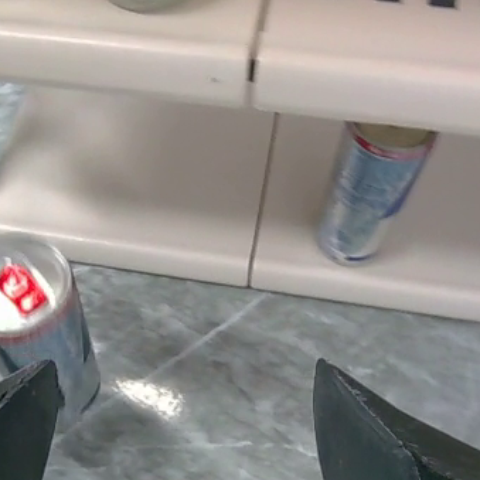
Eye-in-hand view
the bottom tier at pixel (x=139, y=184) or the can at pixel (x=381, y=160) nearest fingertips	can
